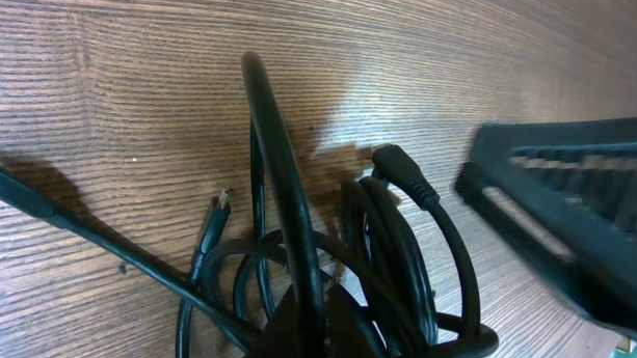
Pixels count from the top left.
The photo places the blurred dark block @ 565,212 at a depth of 4.3 inches.
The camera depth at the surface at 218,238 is 5.9 inches.
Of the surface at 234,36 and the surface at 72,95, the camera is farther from the surface at 234,36.
